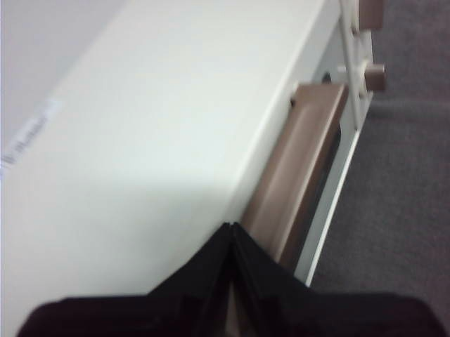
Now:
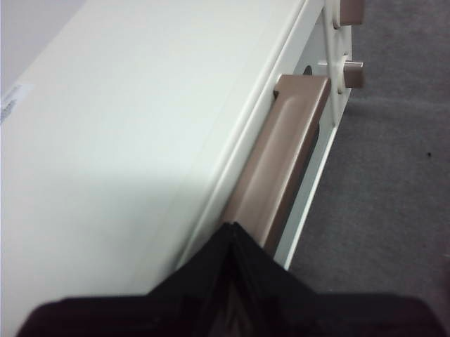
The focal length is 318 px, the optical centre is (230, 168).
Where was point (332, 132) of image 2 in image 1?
[354, 136]
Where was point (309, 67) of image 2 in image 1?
[327, 74]
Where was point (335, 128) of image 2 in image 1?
[357, 132]
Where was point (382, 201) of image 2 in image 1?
[409, 206]
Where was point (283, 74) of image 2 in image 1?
[299, 84]
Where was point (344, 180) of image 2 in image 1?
[369, 184]
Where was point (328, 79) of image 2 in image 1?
[345, 87]
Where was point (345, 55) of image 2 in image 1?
[366, 59]
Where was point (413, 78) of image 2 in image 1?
[438, 79]
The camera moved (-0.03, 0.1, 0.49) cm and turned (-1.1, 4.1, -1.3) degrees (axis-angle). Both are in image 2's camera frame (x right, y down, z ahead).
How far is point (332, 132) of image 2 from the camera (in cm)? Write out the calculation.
Match in image 1: (354, 136)
Lens distortion: small
Corrected for the turn = (354, 136) rotated by (1.1, -4.1, 1.3) degrees = (329, 133)
Parallax in x = 329 − 332 = -3 px, too small to triangulate
Depth by eye ≈ 33.0 cm
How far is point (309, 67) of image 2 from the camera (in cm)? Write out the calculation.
Match in image 1: (327, 74)
Lens distortion: small
Corrected for the turn = (327, 74) rotated by (1.1, -4.1, 1.3) degrees = (305, 71)
Parallax in x = 305 − 309 = -4 px, too small to triangulate
Depth by eye ≈ 21.7 cm
